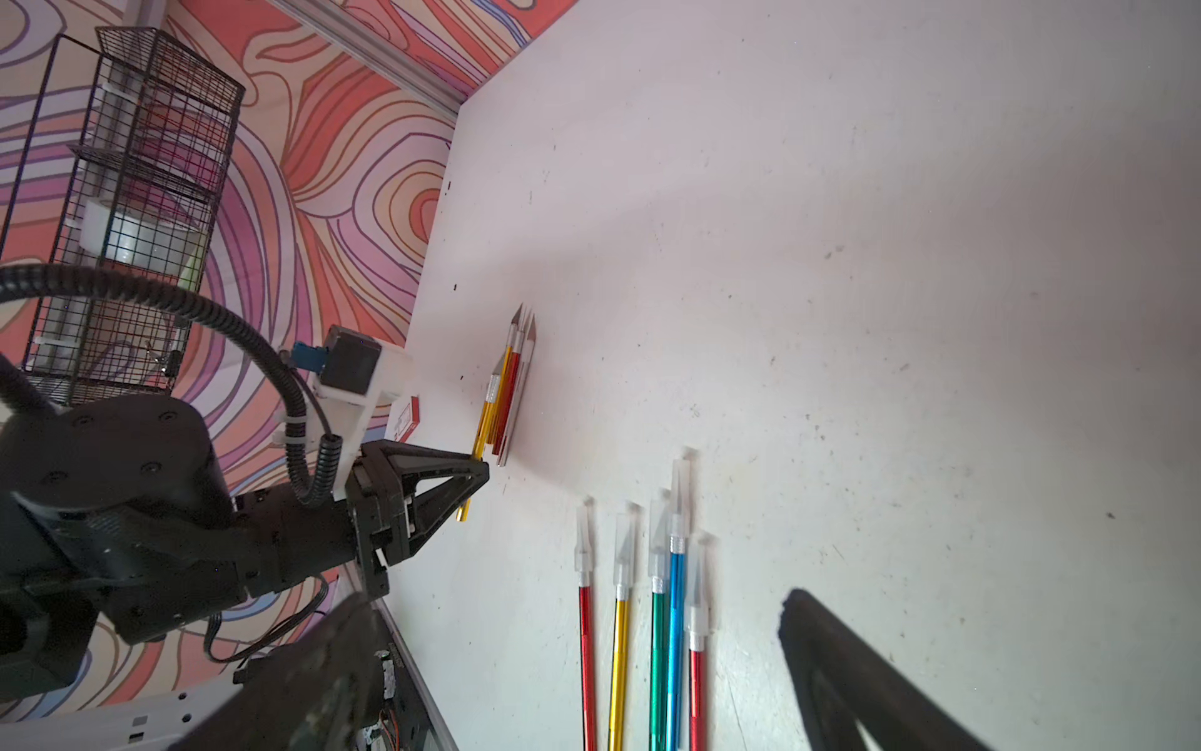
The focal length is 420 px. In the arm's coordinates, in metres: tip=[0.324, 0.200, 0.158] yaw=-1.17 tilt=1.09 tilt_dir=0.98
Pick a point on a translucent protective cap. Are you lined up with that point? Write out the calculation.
Translucent protective cap: pixel (583, 542)
Going straight down, the gripper lands at: (820, 585)
Gap right in the image ≈ -0.155 m
Gap up in the image ≈ 0.019 m
Image right, in the arm's axes = (cos(yaw), sin(yaw)) = (cos(-1.17), sin(-1.17)) = (0.390, -0.921)
Image up, in the arm's axes = (-sin(yaw), cos(yaw)) = (0.921, 0.390)
Move = gap right × image right + gap up × image up = -0.155 × (0.390, -0.921) + 0.019 × (0.921, 0.390) = (-0.043, 0.150) m
Target = tip + move = (0.324, 0.200) + (-0.043, 0.150) = (0.281, 0.350) m
Distance to move = √((-0.043)² + 0.150²) = 0.156 m
Lined up (within 0.02 m)? 0.156 ≥ 0.02, so no
